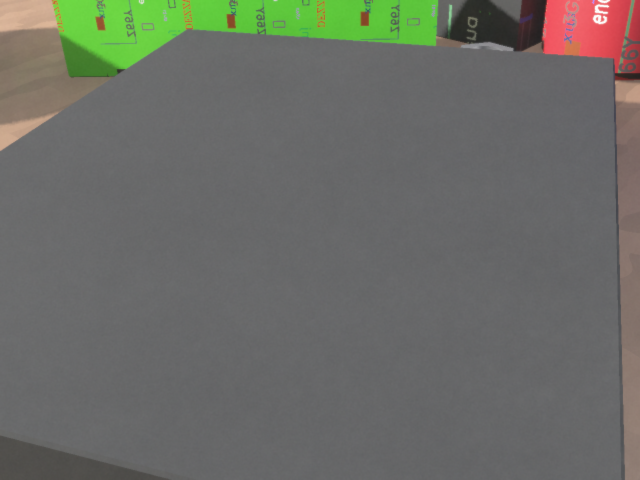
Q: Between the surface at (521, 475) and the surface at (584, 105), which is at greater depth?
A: the surface at (584, 105)
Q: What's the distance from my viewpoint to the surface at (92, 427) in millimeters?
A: 145 millimetres
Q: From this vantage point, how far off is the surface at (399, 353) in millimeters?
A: 160 millimetres
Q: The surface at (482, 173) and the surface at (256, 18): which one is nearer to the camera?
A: the surface at (482, 173)
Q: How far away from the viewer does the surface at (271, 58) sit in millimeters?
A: 325 millimetres
